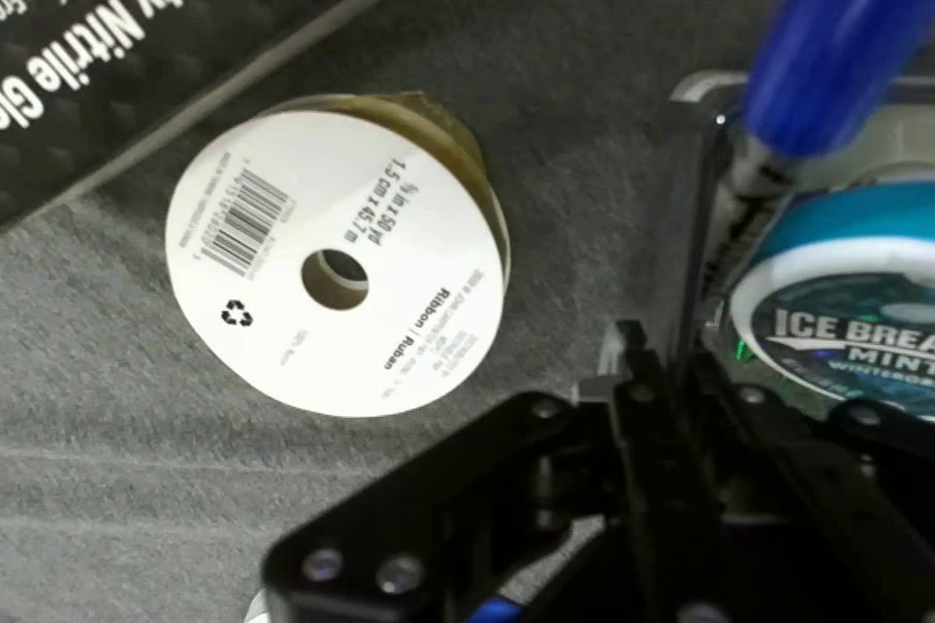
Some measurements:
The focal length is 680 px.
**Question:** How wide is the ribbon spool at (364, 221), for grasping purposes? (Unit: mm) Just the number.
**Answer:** 105

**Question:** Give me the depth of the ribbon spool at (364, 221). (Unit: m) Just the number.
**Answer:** 0.195

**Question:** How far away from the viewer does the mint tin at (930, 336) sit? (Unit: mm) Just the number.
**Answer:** 147

